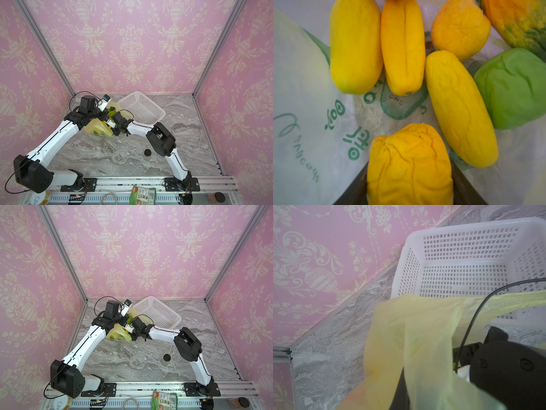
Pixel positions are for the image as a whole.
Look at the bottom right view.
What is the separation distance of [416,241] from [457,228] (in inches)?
4.94

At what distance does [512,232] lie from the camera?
303 millimetres

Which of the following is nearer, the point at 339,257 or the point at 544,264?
the point at 544,264

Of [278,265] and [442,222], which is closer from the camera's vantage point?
[278,265]

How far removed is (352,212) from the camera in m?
0.318

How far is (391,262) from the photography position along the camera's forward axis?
0.508 meters

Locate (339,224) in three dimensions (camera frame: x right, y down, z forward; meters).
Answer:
(-0.198, -0.218, 0.320)

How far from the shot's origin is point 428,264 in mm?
430

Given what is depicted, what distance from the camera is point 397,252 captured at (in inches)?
19.53

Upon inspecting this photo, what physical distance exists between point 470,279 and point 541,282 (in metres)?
0.154

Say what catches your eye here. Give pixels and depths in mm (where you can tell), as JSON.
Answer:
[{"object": "white perforated basket", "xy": [469, 245], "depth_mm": 352}, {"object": "bag", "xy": [424, 346]}]

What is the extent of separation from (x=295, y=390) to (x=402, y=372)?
1.738ft

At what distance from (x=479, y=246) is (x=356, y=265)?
0.421 m

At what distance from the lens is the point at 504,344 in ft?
0.272

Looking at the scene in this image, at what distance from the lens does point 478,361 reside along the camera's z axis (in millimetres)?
96

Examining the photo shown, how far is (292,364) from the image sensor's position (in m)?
0.427

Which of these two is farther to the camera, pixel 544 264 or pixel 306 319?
pixel 306 319

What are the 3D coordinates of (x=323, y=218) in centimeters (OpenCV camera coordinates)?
(-22.3, -21.5, 29.3)
